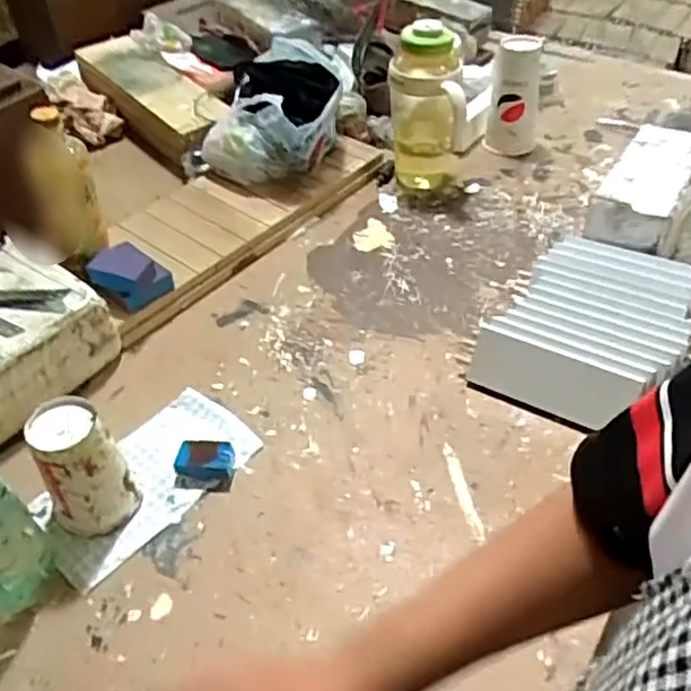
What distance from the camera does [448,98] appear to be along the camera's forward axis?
1047mm

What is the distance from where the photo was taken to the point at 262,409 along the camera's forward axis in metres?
0.793

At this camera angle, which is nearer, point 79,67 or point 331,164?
point 331,164

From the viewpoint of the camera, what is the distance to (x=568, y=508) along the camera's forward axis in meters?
0.427

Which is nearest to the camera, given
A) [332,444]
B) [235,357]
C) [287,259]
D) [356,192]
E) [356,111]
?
[332,444]

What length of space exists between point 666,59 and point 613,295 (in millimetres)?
1927

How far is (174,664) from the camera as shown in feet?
1.903

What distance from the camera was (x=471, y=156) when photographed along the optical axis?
1.208 meters

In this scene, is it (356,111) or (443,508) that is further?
(356,111)

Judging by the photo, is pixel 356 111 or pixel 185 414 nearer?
pixel 185 414

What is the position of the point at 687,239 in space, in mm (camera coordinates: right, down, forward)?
(472, -146, 959)

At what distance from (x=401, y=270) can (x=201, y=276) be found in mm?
276

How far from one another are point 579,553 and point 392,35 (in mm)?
1418

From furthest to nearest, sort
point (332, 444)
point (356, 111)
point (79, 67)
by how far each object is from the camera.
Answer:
point (79, 67), point (356, 111), point (332, 444)

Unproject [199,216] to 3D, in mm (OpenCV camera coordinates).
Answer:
(-218, -193, 1036)

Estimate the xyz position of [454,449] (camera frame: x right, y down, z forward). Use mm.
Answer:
(114, 109, 725)

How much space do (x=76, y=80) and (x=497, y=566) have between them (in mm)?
1271

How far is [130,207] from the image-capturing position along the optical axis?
1.124 m

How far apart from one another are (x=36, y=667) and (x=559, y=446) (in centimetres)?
52.8

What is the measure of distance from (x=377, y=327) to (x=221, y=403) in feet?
0.724

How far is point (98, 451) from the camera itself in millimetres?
628

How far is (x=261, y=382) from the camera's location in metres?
0.824

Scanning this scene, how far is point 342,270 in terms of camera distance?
0.982m
